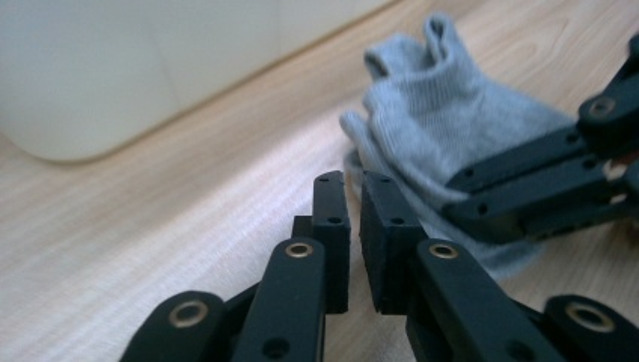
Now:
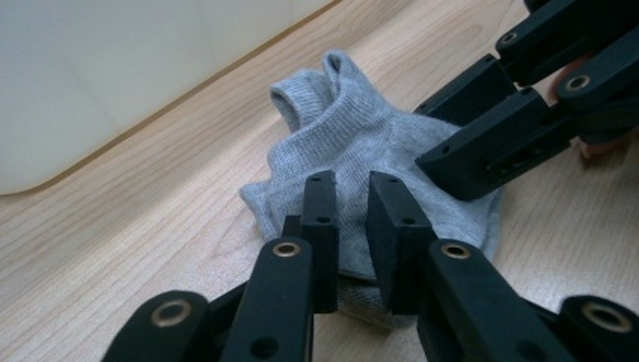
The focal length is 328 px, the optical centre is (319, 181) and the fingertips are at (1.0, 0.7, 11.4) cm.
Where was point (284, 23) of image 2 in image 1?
[343, 17]
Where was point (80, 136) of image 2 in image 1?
[145, 110]
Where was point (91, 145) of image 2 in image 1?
[152, 120]
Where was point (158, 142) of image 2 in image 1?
[218, 125]
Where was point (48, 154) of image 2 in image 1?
[114, 125]
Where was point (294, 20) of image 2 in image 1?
[353, 15]
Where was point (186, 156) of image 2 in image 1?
[246, 142]
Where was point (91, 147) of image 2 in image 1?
[152, 122]
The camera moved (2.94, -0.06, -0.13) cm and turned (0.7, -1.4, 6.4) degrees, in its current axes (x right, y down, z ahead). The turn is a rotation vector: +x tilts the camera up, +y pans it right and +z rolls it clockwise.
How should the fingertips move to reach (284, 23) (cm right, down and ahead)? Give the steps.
In image 1: (343, 17)
Lens distortion: small
Without the rotation = (343, 17) rotated by (-0.7, 1.4, -6.4) degrees = (333, 20)
Shift in x = 333 - 284 = 49 px
Pixels from centre = 333 - 319 = 14 px
Depth = (focal length · move right - pixels from centre · move ahead) / shift = (328 · 2.94 - 14 · (-0.13)) / 49 = (964.32 - (-1.82)) / 49 = 966.14 / 49 = 19.7 cm
Right of the camera = (x - centre x) · depth / focal length = (284 - 319) · 19.7 / 328 = -2.1 cm
Down from the camera = (y - centre y) · depth / focal length = (23 - 181) · 19.7 / 328 = -9.5 cm
From the fingertips = (right, down, depth) - fingertips = (-2.1, -9.5, 19.7) - (1.0, 0.7, 11.4) = (-3.1, -10.2, 8.3) cm
Would closing now pinch that exact spot? no
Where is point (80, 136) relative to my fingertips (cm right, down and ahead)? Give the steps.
In image 1: (145, 110)
Lens distortion: small
Without the rotation = (145, 110) rotated by (-0.7, 1.4, -6.4) degrees = (149, 134)
Shift in x = 149 - 80 = 69 px
Pixels from centre = 149 - 319 = -170 px
Depth = (focal length · move right - pixels from centre · move ahead) / shift = (328 · 2.94 - (-170) · (-0.13)) / 69 = (964.32 - 22.1) / 69 = 942.22 / 69 = 13.7 cm
Right of the camera = (x - centre x) · depth / focal length = (80 - 319) · 13.7 / 328 = -10.0 cm
Down from the camera = (y - centre y) · depth / focal length = (136 - 181) · 13.7 / 328 = -1.9 cm
From the fingertips = (right, down, depth) - fingertips = (-10.0, -1.9, 13.7) - (1.0, 0.7, 11.4) = (-11.0, -2.6, 2.3) cm
Would closing now pinch that exact spot? no
